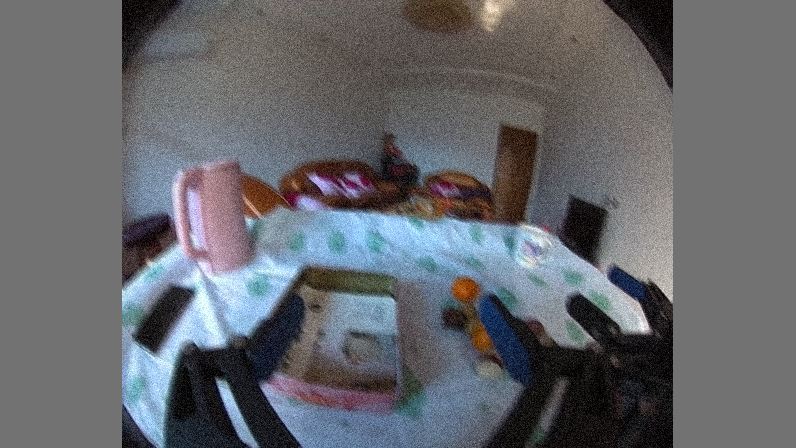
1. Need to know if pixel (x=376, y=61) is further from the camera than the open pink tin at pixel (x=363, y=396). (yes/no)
Yes
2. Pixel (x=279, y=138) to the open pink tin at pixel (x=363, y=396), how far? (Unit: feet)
~9.7 feet
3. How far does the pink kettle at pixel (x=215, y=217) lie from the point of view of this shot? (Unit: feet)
~0.9 feet
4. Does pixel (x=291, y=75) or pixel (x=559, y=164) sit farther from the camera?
Pixel (x=559, y=164)
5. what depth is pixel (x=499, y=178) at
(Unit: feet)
~12.9 feet
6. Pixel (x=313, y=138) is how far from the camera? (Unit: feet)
~9.3 feet
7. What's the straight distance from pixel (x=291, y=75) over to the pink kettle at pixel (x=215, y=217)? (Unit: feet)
~9.7 feet
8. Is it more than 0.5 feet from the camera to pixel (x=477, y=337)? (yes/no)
Yes
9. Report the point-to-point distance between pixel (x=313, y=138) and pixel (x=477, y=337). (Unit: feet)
~10.9 feet
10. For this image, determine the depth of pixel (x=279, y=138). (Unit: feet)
~7.5 feet
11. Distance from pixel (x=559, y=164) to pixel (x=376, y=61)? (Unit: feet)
~12.1 feet
